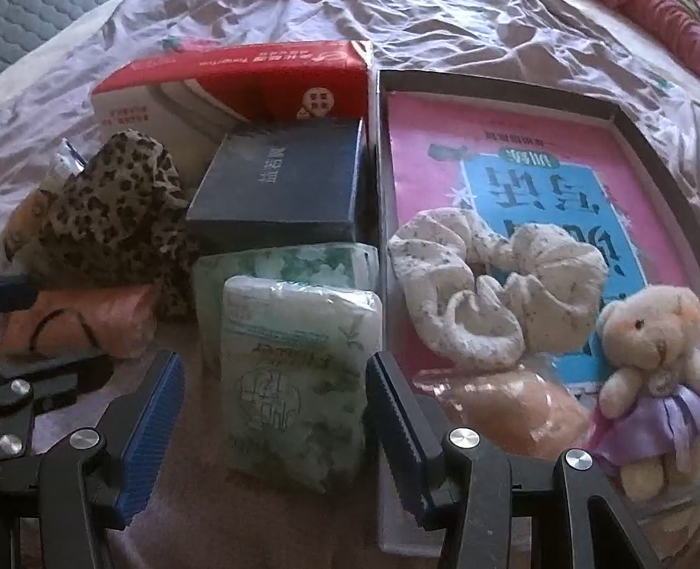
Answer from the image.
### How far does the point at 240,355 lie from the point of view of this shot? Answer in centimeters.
I'd say 12.9 cm.

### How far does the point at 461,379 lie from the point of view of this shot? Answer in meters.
0.140 m or so.

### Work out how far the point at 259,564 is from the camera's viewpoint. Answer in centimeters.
Somewhere near 12.7 cm.

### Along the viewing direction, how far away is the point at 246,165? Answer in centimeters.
Roughly 17.9 cm from the viewpoint.

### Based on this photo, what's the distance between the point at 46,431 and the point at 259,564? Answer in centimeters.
Best guess: 11.6 cm.

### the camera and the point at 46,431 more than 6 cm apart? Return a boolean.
true

